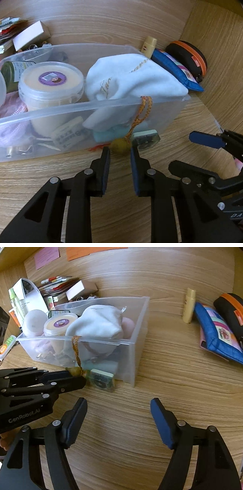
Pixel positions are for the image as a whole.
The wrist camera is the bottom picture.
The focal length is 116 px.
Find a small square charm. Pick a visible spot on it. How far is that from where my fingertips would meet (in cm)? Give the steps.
Where the fingertips would meet: pixel (119, 403), depth ≈ 12.9 cm
Small square charm: pixel (102, 380), depth ≈ 14.9 cm
Forward = object depth - fingertip depth = 14.9 - 12.9 = 2.0 cm
Right of the fingertips ≈ -2.2 cm
Down from the fingertips ≈ -2.4 cm
Total distance = √(forward² + right² + down²) = √(2.0² + (-2.2)² + (-2.4)²) = 3.8 cm
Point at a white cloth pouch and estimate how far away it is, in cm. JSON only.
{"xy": [98, 325], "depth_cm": 10.5}
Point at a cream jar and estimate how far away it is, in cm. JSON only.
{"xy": [60, 323], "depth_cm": 17.2}
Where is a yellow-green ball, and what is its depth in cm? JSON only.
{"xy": [74, 371], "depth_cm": 15.4}
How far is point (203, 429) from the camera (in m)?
0.061
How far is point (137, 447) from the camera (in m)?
0.109
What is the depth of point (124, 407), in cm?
14.4
